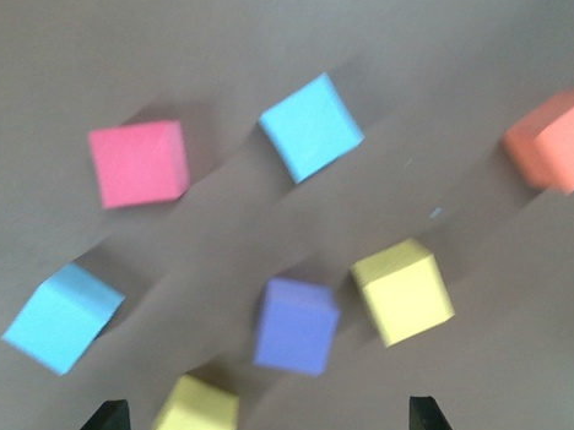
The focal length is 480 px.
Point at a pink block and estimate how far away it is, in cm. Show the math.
Pixel: (139, 158)
Endpoints: (95, 170), (184, 158)
Size in the image = √((184 − 95)² + (170 − 158)²) = 90 px
Actual size ≈ 7.0 cm
Depth = focal length × actual size ÷ size in the image = 480 × 7.0 ÷ 90 = 37.3 cm
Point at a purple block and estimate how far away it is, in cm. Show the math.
Pixel: (299, 315)
Endpoints: (289, 369), (306, 283)
Size in the image = √((306 − 289)² + (369 − 283)²) = 88 px
Actual size ≈ 8.1 cm
Depth = focal length × actual size ÷ size in the image = 480 × 8.1 ÷ 88 = 44.2 cm
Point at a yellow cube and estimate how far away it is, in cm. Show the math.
Pixel: (400, 281)
Endpoints: (386, 250), (422, 330)
Size in the image = √((422 − 386)² + (330 − 250)²) = 88 px
Actual size ≈ 8.0 cm
Depth = focal length × actual size ÷ size in the image = 480 × 8.0 ÷ 88 = 43.6 cm
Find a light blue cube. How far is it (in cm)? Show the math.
Pixel: (310, 128)
Endpoints: (277, 149), (345, 107)
Size in the image = √((345 − 277)² + (149 − 107)²) = 80 px
Actual size ≈ 6.1 cm
Depth = focal length × actual size ÷ size in the image = 480 × 6.1 ÷ 80 = 36.6 cm
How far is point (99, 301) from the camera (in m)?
0.416
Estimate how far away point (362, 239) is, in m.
0.455
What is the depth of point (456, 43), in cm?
41.7
